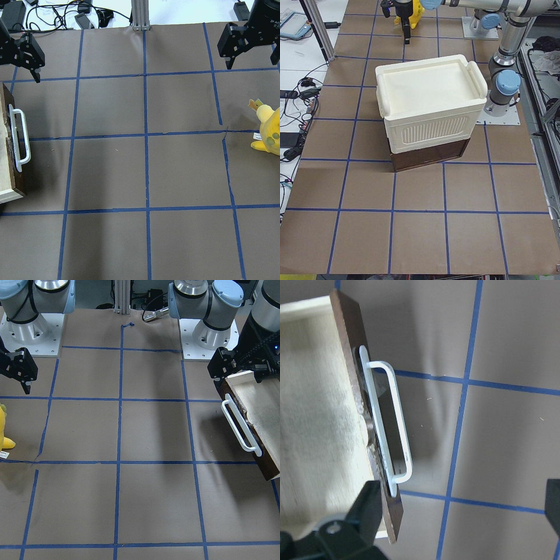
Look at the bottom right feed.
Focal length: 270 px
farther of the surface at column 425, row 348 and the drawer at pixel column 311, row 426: surface at column 425, row 348
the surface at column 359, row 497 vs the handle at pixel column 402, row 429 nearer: surface at column 359, row 497
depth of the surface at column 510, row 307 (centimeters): 44.0
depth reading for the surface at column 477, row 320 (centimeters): 45.3
